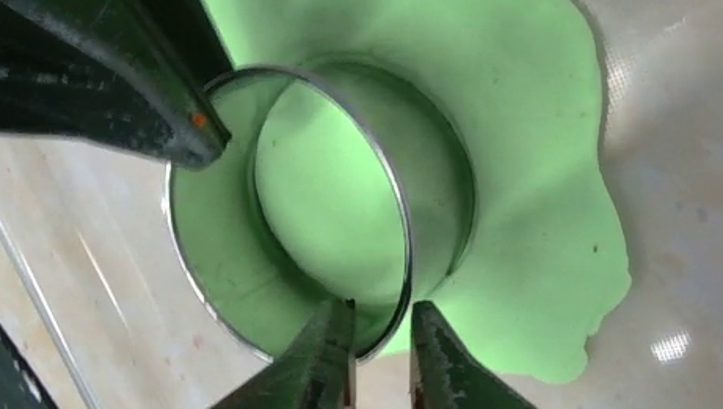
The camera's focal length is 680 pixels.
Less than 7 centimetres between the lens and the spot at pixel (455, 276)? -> No.
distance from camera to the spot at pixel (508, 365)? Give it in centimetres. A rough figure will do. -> 17 centimetres.
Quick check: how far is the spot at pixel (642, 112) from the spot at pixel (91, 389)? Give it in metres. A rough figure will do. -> 0.25 metres.
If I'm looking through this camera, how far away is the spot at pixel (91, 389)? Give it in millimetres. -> 290 millimetres.
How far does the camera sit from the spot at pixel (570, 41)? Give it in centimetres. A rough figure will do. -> 14 centimetres.
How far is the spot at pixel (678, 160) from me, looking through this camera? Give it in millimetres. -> 137 millimetres.
